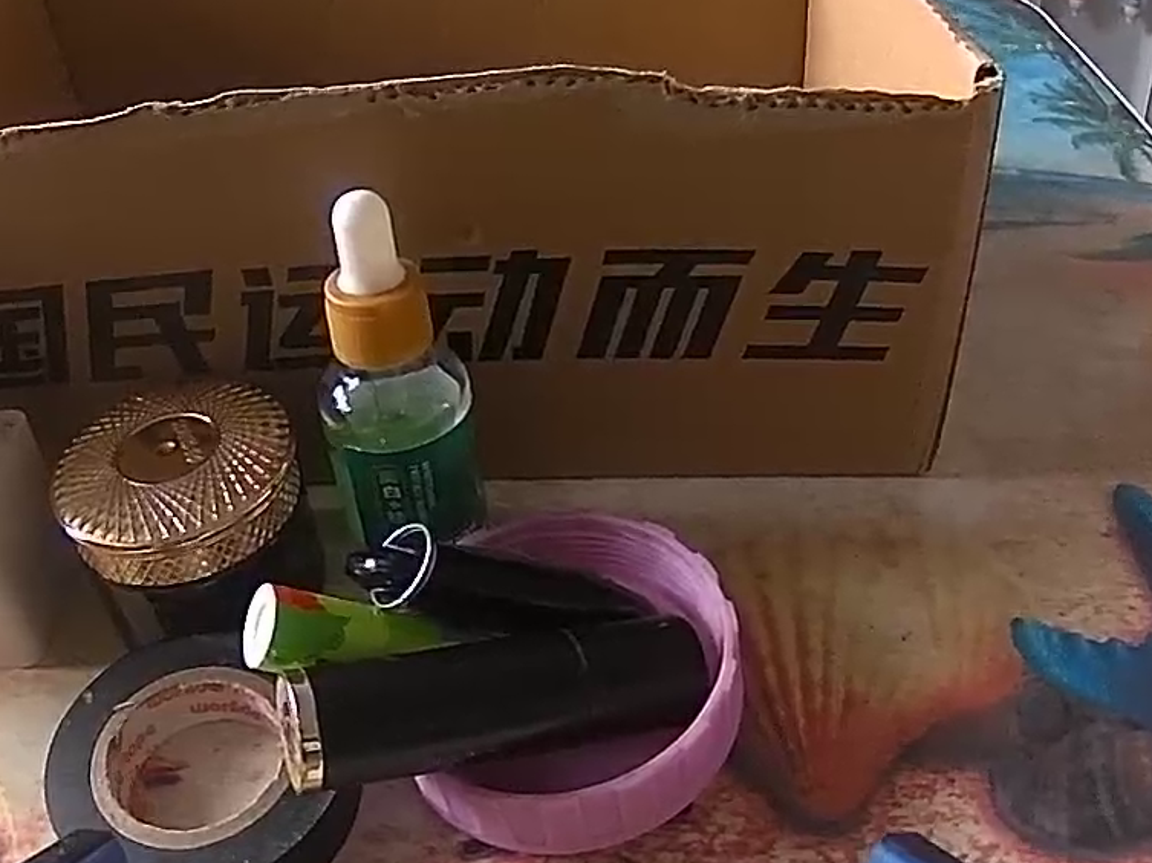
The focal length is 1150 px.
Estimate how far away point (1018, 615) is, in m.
0.259
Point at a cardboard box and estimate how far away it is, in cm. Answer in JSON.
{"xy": [676, 141], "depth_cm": 22.4}
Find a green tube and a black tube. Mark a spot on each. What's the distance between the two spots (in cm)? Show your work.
Green tube: at (294, 625), depth ≈ 20.9 cm
Black tube: at (557, 686), depth ≈ 21.6 cm
Gap in the image plane ≈ 5.0 cm
Depth gap = 21.6 − 20.9 = 0.7 cm
Total distance = √(gap in the image plane² + depth gap²) = √(5.0² + 0.7²) = 5.0 cm
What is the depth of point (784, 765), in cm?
23.8
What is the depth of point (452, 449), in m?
0.252
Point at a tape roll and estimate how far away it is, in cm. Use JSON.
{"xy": [167, 755], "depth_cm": 24.9}
